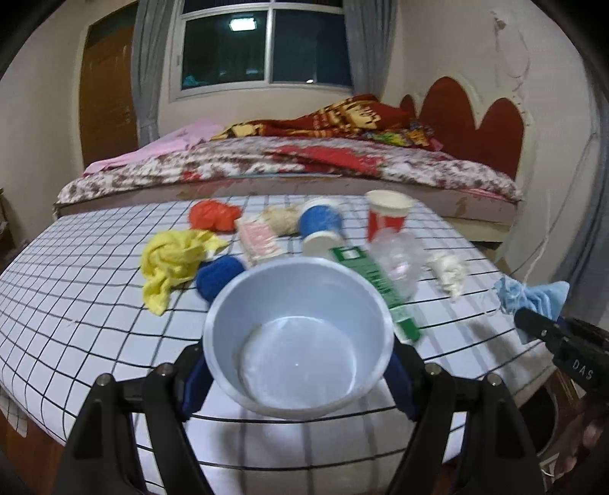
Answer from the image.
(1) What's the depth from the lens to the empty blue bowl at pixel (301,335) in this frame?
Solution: 12.1 cm
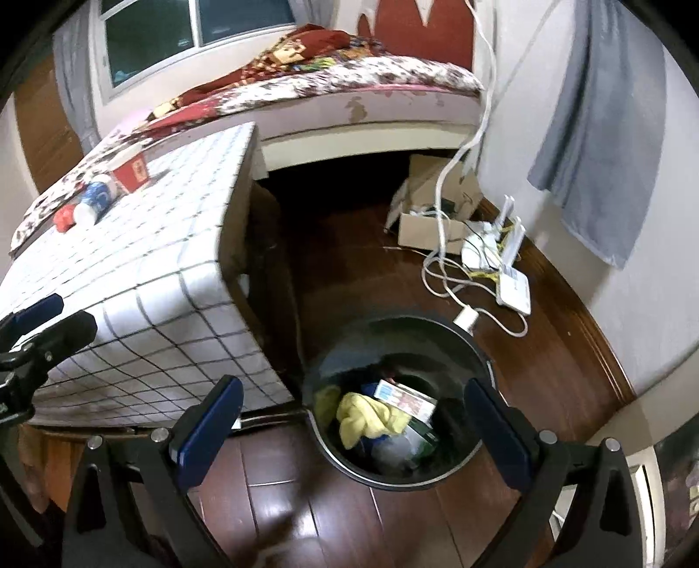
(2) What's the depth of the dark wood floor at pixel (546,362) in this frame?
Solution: 53.9 cm
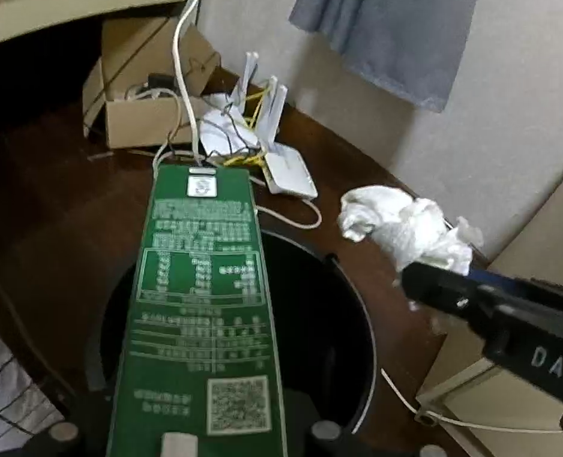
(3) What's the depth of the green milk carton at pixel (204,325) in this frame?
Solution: 8.8 cm
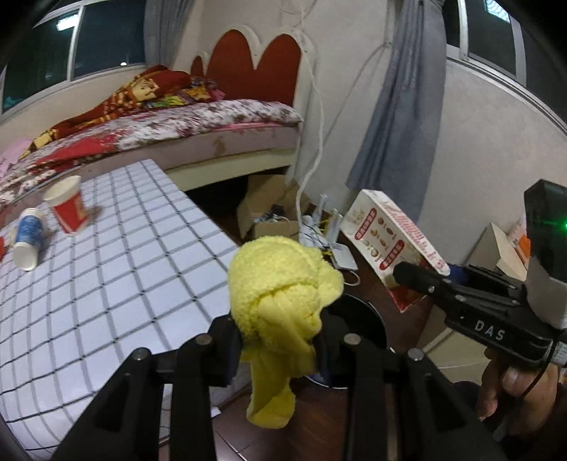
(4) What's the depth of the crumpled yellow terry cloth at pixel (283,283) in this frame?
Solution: 8.3 cm
